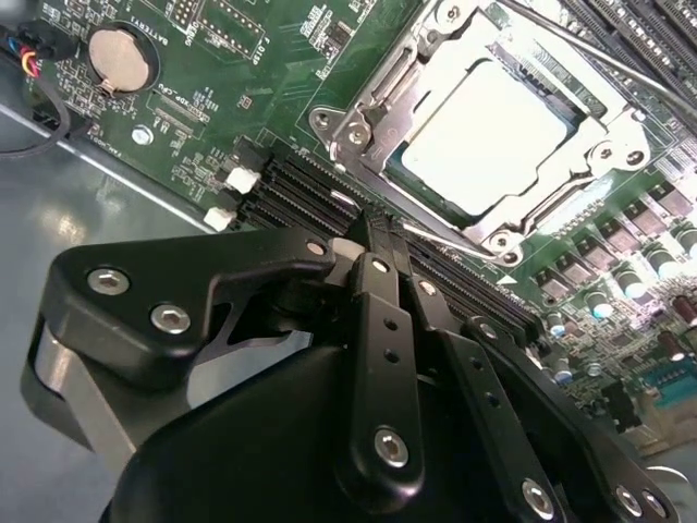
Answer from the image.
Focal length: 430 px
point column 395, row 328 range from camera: 0.093 m
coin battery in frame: yes
